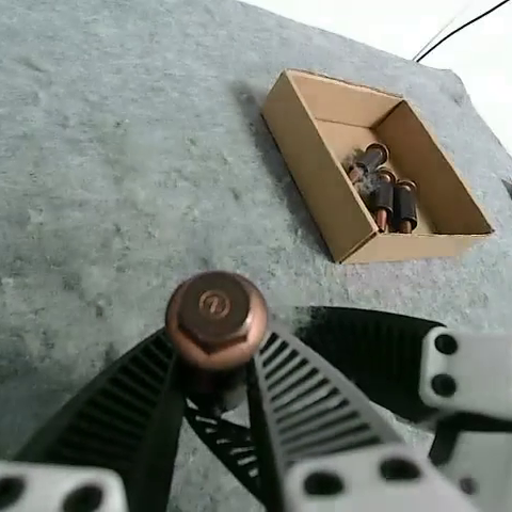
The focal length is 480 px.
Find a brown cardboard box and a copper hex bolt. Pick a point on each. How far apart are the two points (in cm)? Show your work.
Brown cardboard box: pixel (337, 111), depth ≈ 39.8 cm
Copper hex bolt: pixel (217, 312), depth ≈ 10.6 cm
Difference in the image plane ≈ 16.0 cm
Depth difference = 39.8 − 10.6 = 29.2 cm
Total distance = √(difference in the image plane² + depth difference²) = √(16.0² + 29.2²) = 33.3 cm
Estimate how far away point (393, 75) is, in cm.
49.8
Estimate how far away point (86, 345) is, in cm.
20.6
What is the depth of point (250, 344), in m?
0.105
